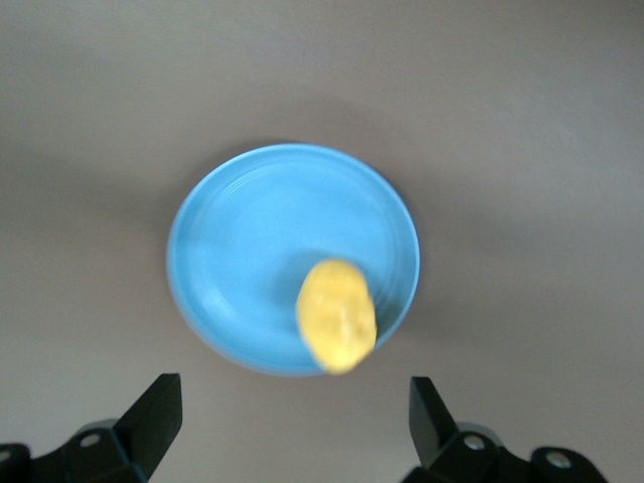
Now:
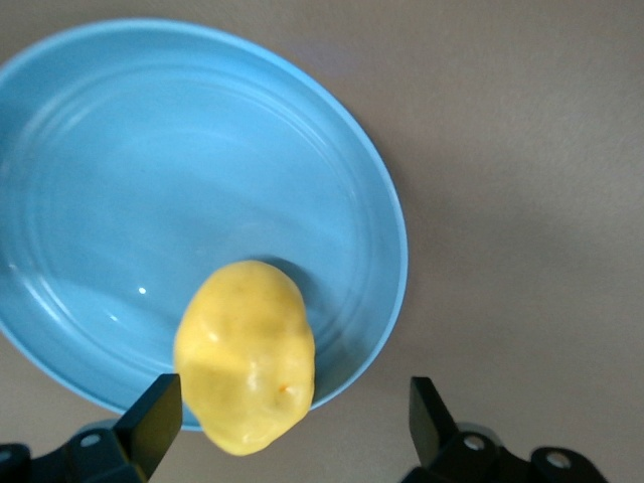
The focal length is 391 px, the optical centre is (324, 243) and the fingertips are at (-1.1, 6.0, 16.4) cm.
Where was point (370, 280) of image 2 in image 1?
[398, 263]
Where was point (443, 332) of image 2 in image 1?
[448, 291]
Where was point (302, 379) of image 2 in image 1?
[370, 320]
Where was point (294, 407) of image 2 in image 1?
[368, 336]
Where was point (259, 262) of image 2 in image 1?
[336, 259]
